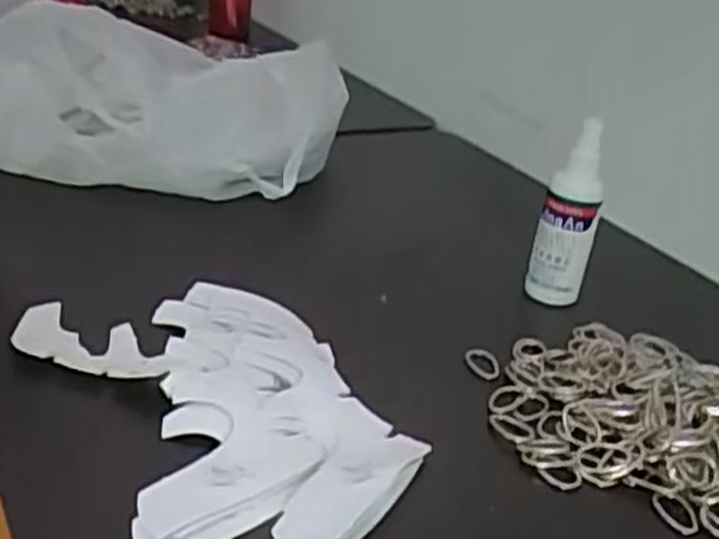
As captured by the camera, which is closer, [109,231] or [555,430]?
[555,430]

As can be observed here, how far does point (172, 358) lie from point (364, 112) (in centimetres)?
45.1

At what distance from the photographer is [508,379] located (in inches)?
20.74

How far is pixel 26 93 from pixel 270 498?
389mm

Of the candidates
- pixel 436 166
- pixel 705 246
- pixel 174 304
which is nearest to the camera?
pixel 174 304

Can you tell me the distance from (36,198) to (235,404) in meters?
0.321

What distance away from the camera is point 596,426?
1.607 feet

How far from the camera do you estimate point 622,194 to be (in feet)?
2.355

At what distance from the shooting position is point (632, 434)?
47.8cm

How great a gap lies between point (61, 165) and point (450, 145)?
1.328 feet

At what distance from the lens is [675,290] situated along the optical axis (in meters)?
0.669

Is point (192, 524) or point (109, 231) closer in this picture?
point (192, 524)

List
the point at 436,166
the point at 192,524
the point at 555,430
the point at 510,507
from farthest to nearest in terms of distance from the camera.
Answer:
the point at 436,166, the point at 555,430, the point at 510,507, the point at 192,524

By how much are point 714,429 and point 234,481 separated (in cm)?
26.5

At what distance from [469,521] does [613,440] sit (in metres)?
0.106

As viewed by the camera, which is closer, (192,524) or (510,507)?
(192,524)

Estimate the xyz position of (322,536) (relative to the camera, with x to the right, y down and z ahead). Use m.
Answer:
(-0.016, 0.117, 0.382)

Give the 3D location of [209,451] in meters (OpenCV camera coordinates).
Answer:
(-0.075, 0.091, 0.438)

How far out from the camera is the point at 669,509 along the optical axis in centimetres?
44.3

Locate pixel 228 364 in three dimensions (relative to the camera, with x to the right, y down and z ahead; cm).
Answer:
(-7.4, 5.4, 49.3)

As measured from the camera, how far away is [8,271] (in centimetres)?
69.4

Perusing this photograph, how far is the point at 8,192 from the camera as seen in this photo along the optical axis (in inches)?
26.98

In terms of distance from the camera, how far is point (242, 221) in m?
0.714
